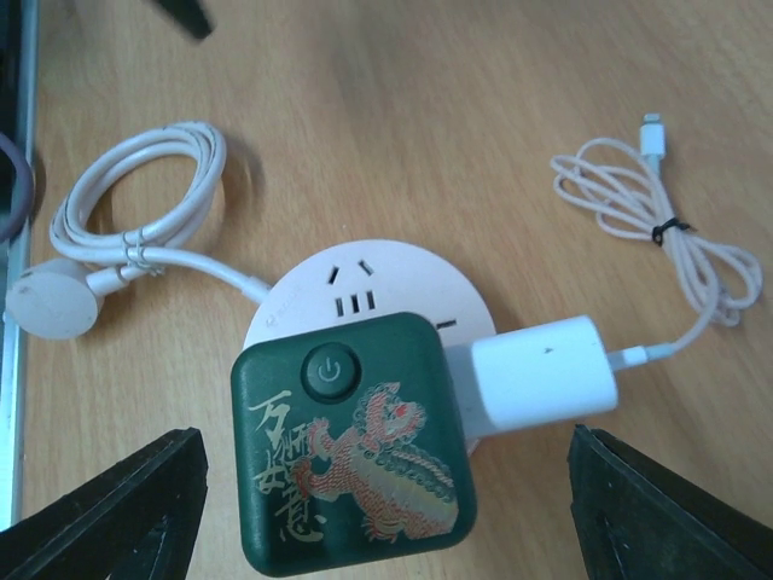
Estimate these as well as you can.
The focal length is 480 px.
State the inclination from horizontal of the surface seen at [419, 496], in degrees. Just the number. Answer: 3
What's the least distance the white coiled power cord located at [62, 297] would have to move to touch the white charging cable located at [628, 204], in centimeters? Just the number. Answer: 13.1
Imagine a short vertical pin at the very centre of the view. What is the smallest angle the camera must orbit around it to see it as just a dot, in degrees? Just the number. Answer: 23
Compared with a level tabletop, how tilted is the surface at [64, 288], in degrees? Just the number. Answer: 37
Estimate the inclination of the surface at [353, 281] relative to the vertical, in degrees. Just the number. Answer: 89
